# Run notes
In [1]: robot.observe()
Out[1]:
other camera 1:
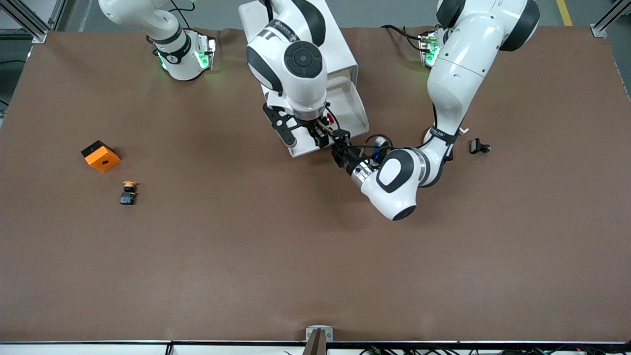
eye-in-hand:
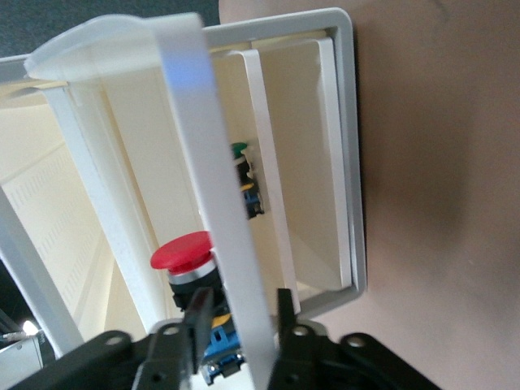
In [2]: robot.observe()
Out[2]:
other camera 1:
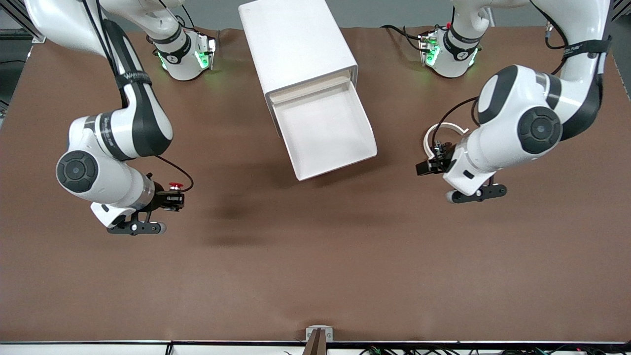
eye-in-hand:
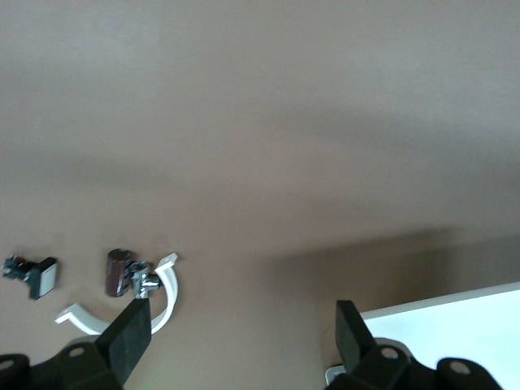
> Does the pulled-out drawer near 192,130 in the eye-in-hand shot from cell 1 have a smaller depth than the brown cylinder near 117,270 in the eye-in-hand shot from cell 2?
yes
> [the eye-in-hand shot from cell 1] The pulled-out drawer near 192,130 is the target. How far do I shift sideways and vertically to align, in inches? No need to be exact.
0 in left; 4 in up
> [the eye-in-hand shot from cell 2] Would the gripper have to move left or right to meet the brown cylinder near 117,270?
left
